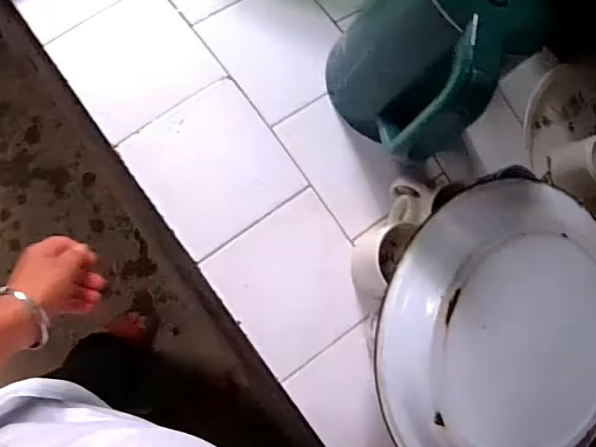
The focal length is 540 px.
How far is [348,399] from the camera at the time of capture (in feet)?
1.811

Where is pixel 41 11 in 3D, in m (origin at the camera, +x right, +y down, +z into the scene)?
(-0.284, -0.255, 0.534)

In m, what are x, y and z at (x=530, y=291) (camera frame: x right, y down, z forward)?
(0.232, 0.061, 0.491)

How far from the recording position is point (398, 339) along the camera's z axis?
482 mm

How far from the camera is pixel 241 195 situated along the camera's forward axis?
555 mm

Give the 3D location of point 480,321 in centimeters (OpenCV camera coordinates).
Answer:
(17.4, 8.7, 47.8)

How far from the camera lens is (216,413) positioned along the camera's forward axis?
4.027ft

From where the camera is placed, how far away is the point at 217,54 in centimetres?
57.7

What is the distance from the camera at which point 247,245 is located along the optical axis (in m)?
0.551

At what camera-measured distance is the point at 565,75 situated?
69.9 cm

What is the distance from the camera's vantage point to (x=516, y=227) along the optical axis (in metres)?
0.501

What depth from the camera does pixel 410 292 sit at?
485 millimetres
